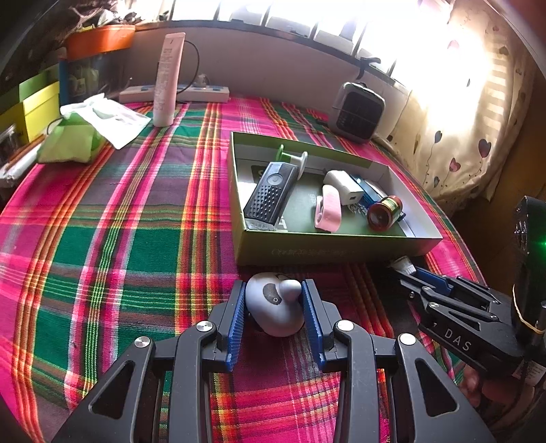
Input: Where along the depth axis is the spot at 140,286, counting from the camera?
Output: Approximately 11.3 centimeters.
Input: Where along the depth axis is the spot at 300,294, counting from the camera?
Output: Approximately 11.3 centimeters.
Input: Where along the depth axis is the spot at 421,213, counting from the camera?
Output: Approximately 22.7 centimeters.
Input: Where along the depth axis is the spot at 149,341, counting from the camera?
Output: Approximately 6.3 centimeters.
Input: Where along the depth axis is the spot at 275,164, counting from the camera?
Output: Approximately 17.5 centimeters.
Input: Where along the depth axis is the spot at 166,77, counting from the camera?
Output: Approximately 20.0 centimeters.
